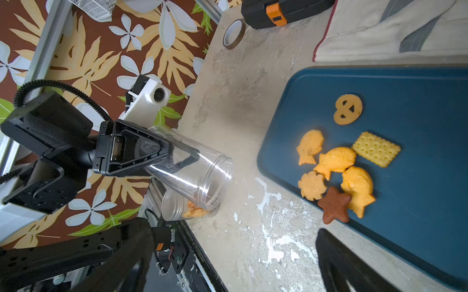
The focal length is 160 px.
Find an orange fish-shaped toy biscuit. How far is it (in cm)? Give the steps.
Location: (309, 150)
Endpoints: (302, 164), (316, 130)
Span in the image = √((316 − 302)² + (164 − 130)²) = 37 px
Actual span ≈ 6.0 cm
Depth = focal length × actual span ÷ span in the image = 160 × 6.0 ÷ 37 = 25.9 cm
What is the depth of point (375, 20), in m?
0.272
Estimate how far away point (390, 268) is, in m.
0.202
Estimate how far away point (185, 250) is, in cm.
45.7
